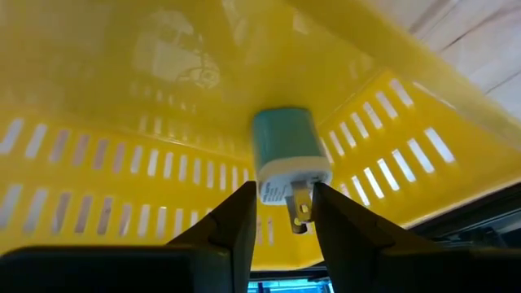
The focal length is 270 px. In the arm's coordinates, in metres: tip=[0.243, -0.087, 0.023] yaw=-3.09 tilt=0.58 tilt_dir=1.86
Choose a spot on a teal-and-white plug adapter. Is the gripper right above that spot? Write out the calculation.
Teal-and-white plug adapter: pixel (284, 155)
Where the gripper would land: (286, 192)
Error right in the image ≈ 0.000 m
Error up in the image ≈ 0.015 m
Image right, in the arm's axes = (cos(yaw), sin(yaw)) = (cos(-3.09), sin(-3.09)) = (-0.999, -0.052)
Image up, in the arm's axes = (-sin(yaw), cos(yaw)) = (0.052, -0.999)
Move = error right × image right + error up × image up = 0.000 × (-0.999, -0.052) + 0.015 × (0.052, -0.999) = (0.001, -0.015) m
New position = tip + move = (0.243, -0.087) + (0.001, -0.015) = (0.244, -0.102) m
Length of the move = √(0.001² + (-0.015)²) = 0.015 m
Lined up (within 0.02 m)? 0.015 < 0.02, so yes
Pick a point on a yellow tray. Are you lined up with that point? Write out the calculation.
Yellow tray: pixel (97, 122)
Where the gripper would land: (286, 192)
Error right in the image ≈ -0.077 m
Error up in the image ≈ 0.014 m
Image right, in the arm's axes = (cos(yaw), sin(yaw)) = (cos(-3.09), sin(-3.09)) = (-0.999, -0.052)
Image up, in the arm's axes = (-sin(yaw), cos(yaw)) = (0.052, -0.999)
Move = error right × image right + error up × image up = -0.077 × (-0.999, -0.052) + 0.014 × (0.052, -0.999) = (0.078, -0.010) m
New position = tip + move = (0.243, -0.087) + (0.078, -0.010) = (0.321, -0.097) m
Length of the move = √(0.078² + (-0.010)²) = 0.079 m
Lined up (within 0.02 m)? 0.079 ≥ 0.02, so no
